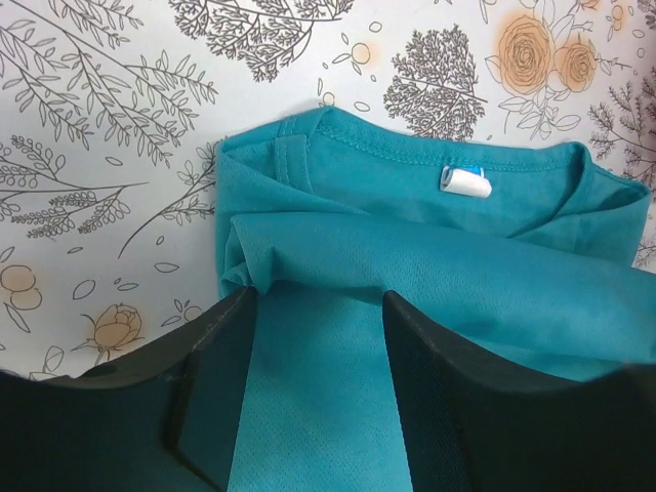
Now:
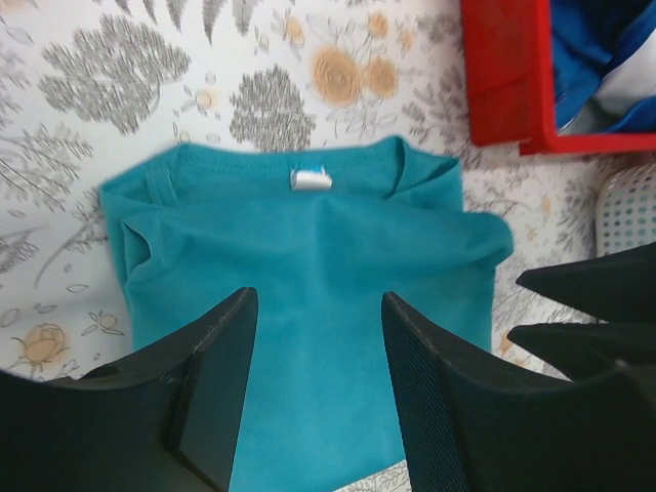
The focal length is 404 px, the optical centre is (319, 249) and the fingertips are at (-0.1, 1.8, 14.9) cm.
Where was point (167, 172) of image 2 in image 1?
[303, 143]
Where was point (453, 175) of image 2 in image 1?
[640, 208]
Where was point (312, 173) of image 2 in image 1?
[468, 175]
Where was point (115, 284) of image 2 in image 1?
[211, 272]
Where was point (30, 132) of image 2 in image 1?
[148, 60]
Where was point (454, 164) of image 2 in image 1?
[643, 194]
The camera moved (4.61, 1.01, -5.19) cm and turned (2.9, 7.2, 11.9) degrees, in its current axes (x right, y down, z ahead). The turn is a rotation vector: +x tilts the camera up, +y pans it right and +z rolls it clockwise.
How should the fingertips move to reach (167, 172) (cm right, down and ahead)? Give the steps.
Same point in image 1: (303, 143)
Lens distortion: small
With the camera's turn undone = (303, 143) rotated by (-2.9, -7.2, -11.9) degrees = (233, 174)
Parallax in x = 233 - 167 = 66 px
Pixels from centre = 233 - 319 = -86 px
Depth = (focal length * move right - pixels from centre * move ahead) / parallax = (404 * 4.61 - (-86) * (-5.19)) / 66 = (1862.44 - 446.34) / 66 = 1416.1 / 66 = 21.5 cm
Right of the camera = (x - centre x) * depth / focal length = (167 - 319) * 21.5 / 404 = -8.1 cm
Down from the camera = (y - centre y) * depth / focal length = (172 - 249) * 21.5 / 404 = -4.1 cm
From the fingertips = (right, down, depth) - fingertips = (-8.1, -4.1, 21.5) - (-0.1, 1.8, 14.9) = (-8.0, -5.9, 6.6) cm
Between the fingers? no
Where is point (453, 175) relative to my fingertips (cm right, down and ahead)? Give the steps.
Same point in image 1: (640, 208)
Lens distortion: small
With the camera's turn undone = (640, 208) rotated by (-2.9, -7.2, -11.9) degrees = (551, 177)
Parallax in x = 551 - 453 = 98 px
Pixels from centre = 551 - 319 = 232 px
Depth = (focal length * move right - pixels from centre * move ahead) / parallax = (404 * 4.61 - 232 * (-5.19)) / 98 = (1862.44 - (-1204.08)) / 98 = 3066.52 / 98 = 31.3 cm
Right of the camera = (x - centre x) * depth / focal length = (453 - 319) * 31.3 / 404 = 10.4 cm
Down from the camera = (y - centre y) * depth / focal length = (175 - 249) * 31.3 / 404 = -5.7 cm
From the fingertips = (right, down, depth) - fingertips = (10.4, -5.7, 31.3) - (-0.1, 1.8, 14.9) = (10.5, -7.5, 16.4) cm
Between the fingers? no
